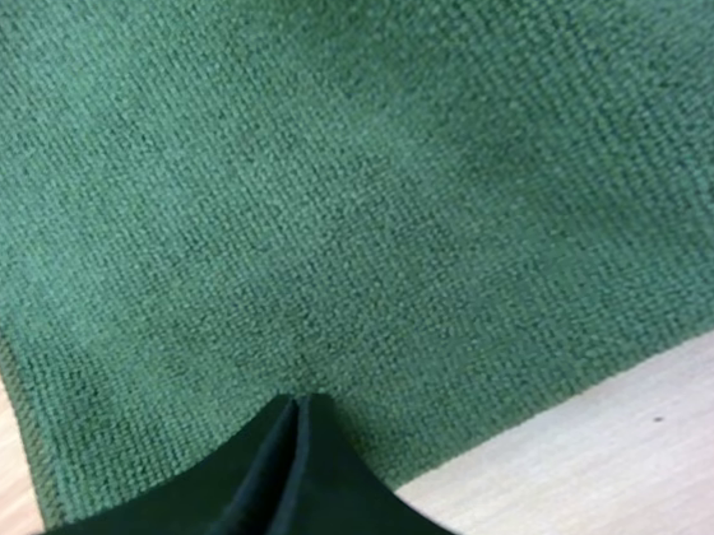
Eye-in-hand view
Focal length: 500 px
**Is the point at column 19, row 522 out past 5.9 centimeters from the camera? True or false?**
True

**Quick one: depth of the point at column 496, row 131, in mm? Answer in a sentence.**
The camera is separated from the point at column 496, row 131 by 101 millimeters.

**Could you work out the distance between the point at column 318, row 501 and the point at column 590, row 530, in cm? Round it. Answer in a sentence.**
Measured point to point, the point at column 318, row 501 and the point at column 590, row 530 are 9 centimeters apart.

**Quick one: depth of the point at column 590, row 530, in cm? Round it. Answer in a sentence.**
The range from the camera to the point at column 590, row 530 is 12 centimeters.

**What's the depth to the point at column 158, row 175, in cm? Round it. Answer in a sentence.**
From the viewpoint of this photo, the point at column 158, row 175 is 12 centimeters away.

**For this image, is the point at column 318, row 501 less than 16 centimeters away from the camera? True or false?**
True

